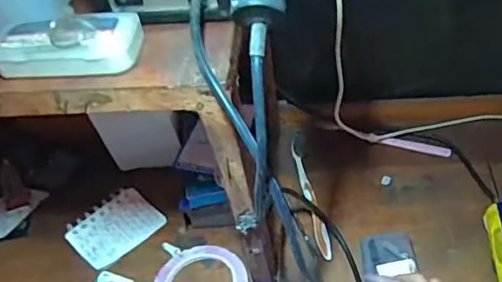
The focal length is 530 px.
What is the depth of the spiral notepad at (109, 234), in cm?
65.4
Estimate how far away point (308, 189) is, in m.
0.659
